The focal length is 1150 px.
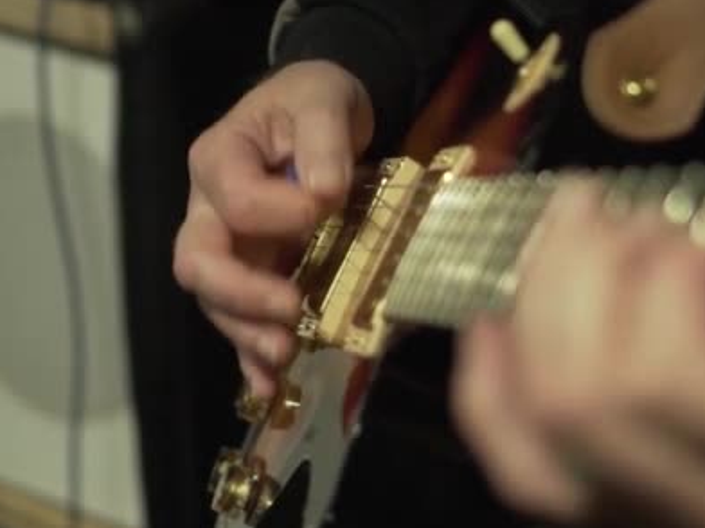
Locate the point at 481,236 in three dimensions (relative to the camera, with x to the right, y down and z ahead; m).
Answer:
(0.05, -0.01, 0.43)

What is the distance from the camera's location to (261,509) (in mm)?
563

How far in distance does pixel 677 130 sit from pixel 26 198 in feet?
2.06

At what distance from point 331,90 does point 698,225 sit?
0.29m

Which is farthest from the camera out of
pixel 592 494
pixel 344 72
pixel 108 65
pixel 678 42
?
pixel 108 65

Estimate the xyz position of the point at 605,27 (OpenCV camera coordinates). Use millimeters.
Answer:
(108, -101, 497)

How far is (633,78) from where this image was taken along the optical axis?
1.51 feet

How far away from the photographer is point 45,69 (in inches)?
34.2

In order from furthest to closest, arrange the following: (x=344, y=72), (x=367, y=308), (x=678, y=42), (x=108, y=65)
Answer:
1. (x=108, y=65)
2. (x=344, y=72)
3. (x=367, y=308)
4. (x=678, y=42)

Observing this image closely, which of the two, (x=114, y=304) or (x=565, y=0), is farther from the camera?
(x=114, y=304)

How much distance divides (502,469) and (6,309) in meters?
0.75

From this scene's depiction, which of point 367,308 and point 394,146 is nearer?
point 367,308

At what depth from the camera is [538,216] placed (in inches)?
15.5

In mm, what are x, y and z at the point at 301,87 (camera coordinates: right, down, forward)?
(-26, -89, 580)

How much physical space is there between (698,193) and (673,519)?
0.10 m

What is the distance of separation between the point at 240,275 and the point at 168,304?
37 centimetres

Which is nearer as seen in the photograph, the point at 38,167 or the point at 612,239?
the point at 612,239

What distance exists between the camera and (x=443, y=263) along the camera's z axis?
0.45 m

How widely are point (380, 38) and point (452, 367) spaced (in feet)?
0.72

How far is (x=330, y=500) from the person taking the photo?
0.51 m

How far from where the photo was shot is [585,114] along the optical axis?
0.52m

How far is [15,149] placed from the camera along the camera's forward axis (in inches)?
36.0

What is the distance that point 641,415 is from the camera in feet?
0.92
